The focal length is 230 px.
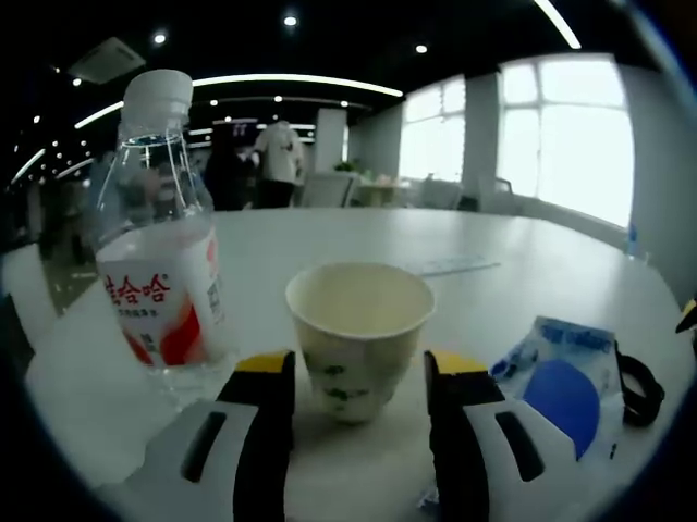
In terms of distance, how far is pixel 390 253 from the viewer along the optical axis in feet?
1.330

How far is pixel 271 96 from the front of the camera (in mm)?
3693

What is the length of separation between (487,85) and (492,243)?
9.811 feet

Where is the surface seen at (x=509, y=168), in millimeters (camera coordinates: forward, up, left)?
(2133, 1016, -1772)

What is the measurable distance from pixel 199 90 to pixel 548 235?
5.356 meters

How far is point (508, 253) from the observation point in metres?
0.458

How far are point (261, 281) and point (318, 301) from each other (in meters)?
0.179

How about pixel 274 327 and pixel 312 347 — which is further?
pixel 274 327

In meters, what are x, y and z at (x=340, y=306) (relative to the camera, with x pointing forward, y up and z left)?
(0.130, -0.029, 0.010)

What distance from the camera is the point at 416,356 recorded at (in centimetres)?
16.9

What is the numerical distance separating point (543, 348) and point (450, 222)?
2.210ft

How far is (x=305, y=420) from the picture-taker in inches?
4.28

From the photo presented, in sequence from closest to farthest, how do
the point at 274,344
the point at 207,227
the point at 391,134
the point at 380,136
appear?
the point at 207,227 < the point at 274,344 < the point at 391,134 < the point at 380,136

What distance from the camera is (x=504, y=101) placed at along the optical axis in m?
1.920

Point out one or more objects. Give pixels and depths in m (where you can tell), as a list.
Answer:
- white table (490,245): 0.518 m
- clear plastic water bottle (158,234)
- flat clear packet (561,381)
- black cable (643,386)
- flat white strip (457,264): 0.371 m
- paper cup (361,337): 0.076 m

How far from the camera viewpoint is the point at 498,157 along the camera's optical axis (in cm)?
223.1

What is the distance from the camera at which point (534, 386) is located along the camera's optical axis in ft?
0.356
